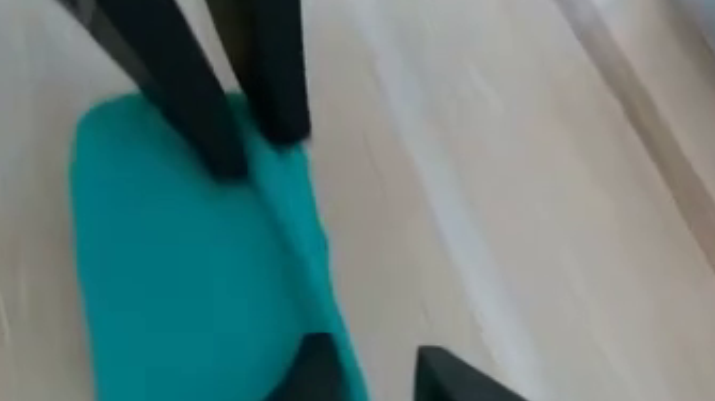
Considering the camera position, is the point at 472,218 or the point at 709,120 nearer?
the point at 472,218

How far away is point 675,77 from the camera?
0.665ft

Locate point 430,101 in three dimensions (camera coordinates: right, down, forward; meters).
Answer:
(0.017, -0.024, 0.171)

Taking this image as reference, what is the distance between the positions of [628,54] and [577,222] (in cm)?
6.6

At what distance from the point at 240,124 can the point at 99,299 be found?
39mm

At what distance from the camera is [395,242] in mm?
146

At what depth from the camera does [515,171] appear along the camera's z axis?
0.546 ft

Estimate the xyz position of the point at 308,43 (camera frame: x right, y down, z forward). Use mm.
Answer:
(-12, -38, 171)

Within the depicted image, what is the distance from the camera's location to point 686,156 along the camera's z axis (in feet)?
0.611

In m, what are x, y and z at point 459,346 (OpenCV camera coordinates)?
(0.020, 0.029, 0.137)

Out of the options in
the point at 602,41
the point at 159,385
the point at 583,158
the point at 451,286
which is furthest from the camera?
the point at 602,41

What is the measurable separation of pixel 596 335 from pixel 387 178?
2.20 inches

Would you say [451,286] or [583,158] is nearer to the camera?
[451,286]

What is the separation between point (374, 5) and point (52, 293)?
111mm

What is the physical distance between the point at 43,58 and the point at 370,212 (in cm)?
7.7

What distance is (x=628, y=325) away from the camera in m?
0.151

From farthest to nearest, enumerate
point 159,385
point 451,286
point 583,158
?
1. point 583,158
2. point 451,286
3. point 159,385

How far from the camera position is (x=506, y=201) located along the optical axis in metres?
0.161

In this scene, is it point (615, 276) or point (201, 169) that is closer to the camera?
point (201, 169)

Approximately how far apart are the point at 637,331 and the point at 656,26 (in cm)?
10.4

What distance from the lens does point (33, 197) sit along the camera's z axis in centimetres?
12.8

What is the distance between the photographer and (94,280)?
0.367 feet

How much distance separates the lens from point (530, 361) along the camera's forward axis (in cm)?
13.9
